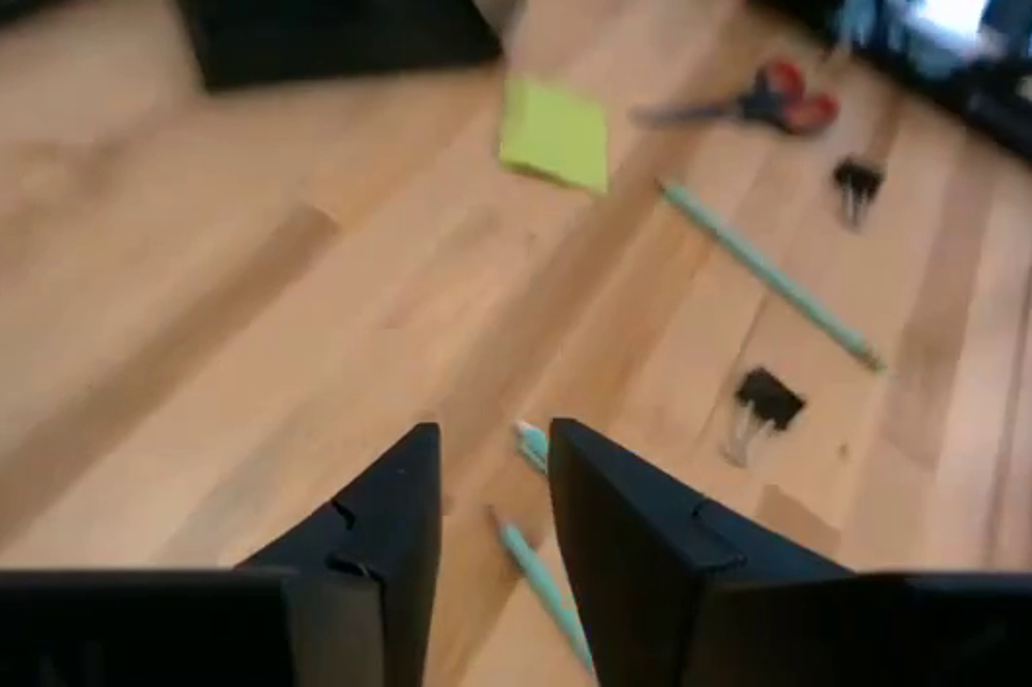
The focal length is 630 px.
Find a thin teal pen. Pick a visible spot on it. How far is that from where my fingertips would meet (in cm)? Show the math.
Where the fingertips would meet: pixel (498, 452), depth ≈ 11.0 cm
Thin teal pen: pixel (789, 289), depth ≈ 40.6 cm
Forward = object depth - fingertip depth = 40.6 - 11.0 = 29.6 cm
Right of the fingertips ≈ 21.6 cm
Down from the fingertips ≈ -5.4 cm
Straight-line distance = √(forward² + right² + down²) = √(29.6² + 21.6² + (-5.4)²) = 37.0 cm
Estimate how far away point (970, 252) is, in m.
0.475
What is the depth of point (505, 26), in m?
0.459
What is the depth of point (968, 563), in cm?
34.5
